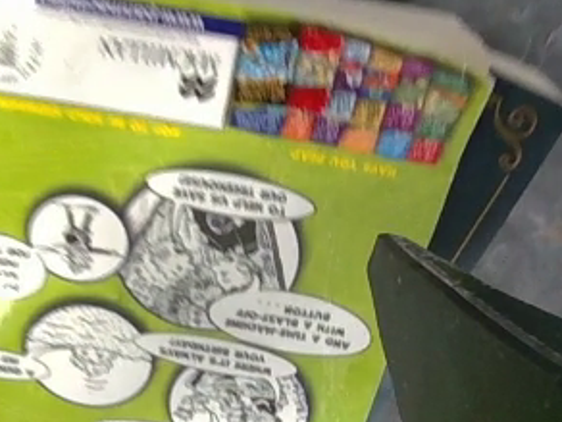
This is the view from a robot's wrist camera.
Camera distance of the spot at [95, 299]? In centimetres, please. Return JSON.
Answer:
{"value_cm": 20}
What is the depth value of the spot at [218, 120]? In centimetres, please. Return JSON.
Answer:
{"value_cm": 18}
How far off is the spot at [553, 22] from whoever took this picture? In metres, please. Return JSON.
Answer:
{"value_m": 0.24}
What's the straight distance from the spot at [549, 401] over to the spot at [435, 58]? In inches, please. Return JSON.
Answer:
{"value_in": 4}
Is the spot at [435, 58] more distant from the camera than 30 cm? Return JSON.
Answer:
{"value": false}
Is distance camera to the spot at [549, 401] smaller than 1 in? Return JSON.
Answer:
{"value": false}
